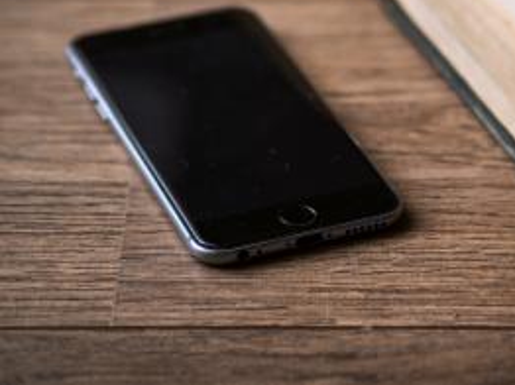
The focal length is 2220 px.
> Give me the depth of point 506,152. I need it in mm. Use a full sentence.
The estimated depth of point 506,152 from the camera is 746 mm.
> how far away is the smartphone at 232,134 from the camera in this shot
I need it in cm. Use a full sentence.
Seen from the camera, the smartphone at 232,134 lies at a depth of 73.6 cm.
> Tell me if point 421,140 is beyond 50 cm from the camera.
Yes
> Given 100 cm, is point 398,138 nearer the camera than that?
Yes
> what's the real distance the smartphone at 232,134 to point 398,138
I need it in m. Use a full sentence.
The real-world distance between the smartphone at 232,134 and point 398,138 is approximately 0.057 m.
